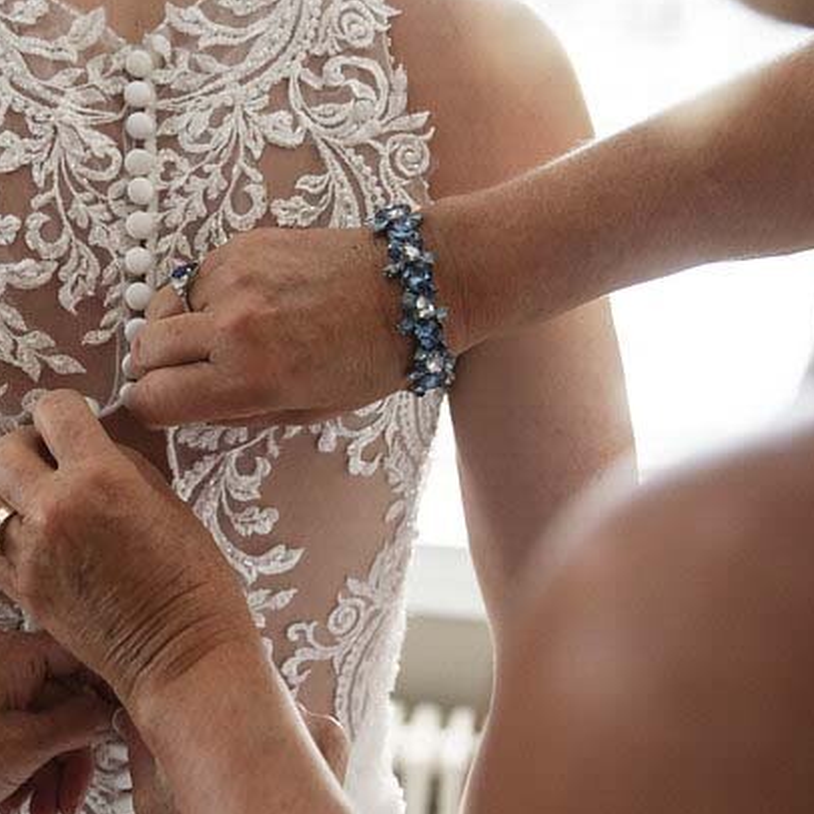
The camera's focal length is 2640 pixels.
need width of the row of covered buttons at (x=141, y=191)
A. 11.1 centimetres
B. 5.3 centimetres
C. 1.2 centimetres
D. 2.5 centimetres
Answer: C.
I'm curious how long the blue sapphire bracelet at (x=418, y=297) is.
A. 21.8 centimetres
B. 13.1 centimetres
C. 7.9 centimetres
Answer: C.
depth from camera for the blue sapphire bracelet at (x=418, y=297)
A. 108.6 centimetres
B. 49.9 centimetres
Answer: A.
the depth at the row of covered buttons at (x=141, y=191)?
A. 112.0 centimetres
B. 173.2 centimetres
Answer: A.
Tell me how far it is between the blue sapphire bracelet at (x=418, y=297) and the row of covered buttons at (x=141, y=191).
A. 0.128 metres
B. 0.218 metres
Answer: A.
